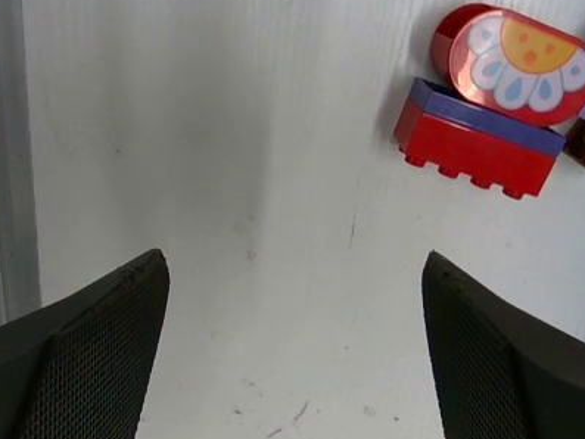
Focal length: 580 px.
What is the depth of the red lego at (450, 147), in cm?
25.3
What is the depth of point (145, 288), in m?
0.129
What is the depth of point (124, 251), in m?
0.291
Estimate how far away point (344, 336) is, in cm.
31.4
